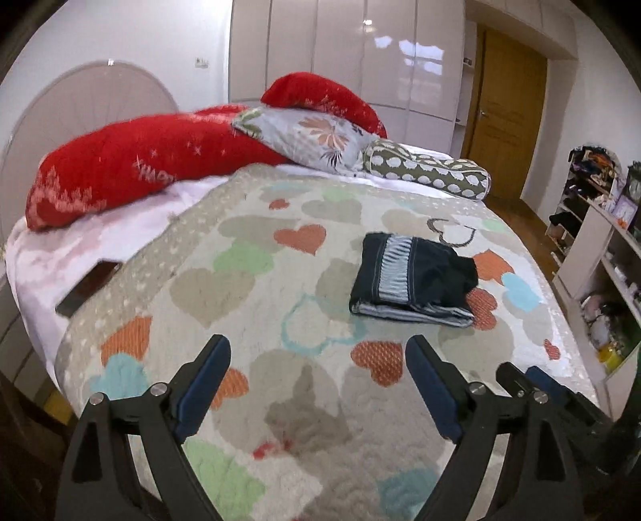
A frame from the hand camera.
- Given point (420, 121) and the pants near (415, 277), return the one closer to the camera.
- The pants near (415, 277)
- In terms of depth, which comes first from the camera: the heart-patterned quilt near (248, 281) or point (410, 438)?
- Point (410, 438)
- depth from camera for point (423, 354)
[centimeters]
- 9.6 cm
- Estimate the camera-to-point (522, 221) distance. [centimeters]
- 200.6 cm
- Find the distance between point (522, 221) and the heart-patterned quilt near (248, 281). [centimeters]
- 294.6 cm
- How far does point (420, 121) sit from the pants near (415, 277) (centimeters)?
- 206.0 cm
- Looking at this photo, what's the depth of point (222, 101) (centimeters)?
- 190.4 cm
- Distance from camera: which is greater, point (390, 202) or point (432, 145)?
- Point (432, 145)
